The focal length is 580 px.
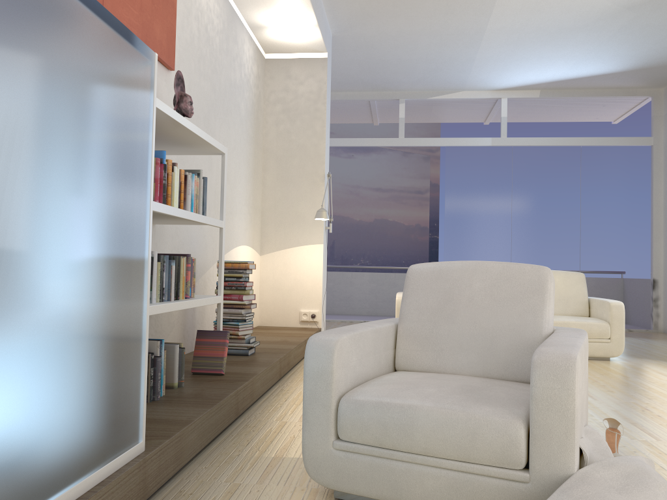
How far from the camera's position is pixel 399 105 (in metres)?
8.93

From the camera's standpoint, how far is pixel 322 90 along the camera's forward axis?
6.46m

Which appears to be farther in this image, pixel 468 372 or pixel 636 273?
pixel 636 273

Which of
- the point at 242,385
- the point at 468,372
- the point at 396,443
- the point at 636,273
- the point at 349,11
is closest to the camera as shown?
the point at 396,443

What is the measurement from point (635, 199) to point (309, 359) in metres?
7.97

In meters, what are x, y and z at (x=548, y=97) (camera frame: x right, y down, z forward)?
(3.25, -2.30, 8.72)

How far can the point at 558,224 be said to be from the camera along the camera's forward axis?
28.3 feet

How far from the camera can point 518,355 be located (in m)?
2.28

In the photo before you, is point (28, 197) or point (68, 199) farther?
point (68, 199)

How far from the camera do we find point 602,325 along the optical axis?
5.49 meters

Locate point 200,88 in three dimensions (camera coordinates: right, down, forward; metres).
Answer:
(-1.02, -1.25, 4.46)

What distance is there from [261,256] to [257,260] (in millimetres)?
128

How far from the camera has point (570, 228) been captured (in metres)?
8.61

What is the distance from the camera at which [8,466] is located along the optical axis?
1303 millimetres

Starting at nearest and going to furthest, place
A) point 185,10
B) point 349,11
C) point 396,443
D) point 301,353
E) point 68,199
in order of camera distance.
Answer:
point 68,199, point 396,443, point 185,10, point 301,353, point 349,11

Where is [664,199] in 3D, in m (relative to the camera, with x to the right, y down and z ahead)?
(4.81, -0.73, 8.39)

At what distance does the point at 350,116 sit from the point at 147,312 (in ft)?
28.1

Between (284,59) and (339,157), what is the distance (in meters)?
7.75

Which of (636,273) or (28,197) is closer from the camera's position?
(28,197)

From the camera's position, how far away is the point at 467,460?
1.81 meters

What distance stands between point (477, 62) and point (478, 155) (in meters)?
1.61

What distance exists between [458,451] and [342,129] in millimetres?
13547

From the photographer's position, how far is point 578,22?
6.34 meters
